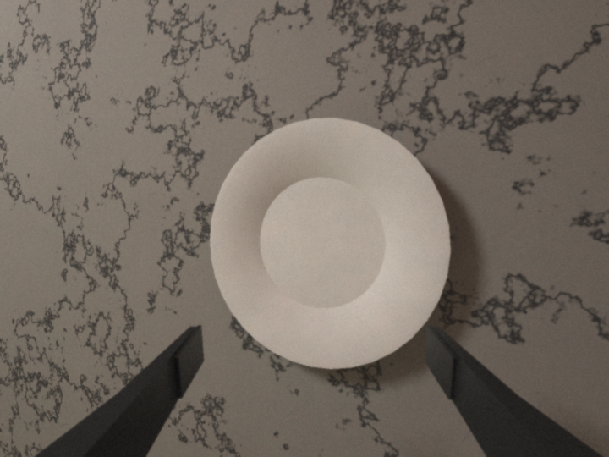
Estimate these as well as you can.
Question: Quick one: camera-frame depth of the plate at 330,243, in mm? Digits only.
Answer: 171

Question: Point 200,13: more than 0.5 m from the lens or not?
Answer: nope

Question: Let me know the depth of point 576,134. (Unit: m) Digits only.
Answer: 0.13

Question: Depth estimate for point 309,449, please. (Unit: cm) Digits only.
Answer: 18

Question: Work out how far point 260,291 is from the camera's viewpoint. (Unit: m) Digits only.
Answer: 0.18

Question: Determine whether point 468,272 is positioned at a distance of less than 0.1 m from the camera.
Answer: nope

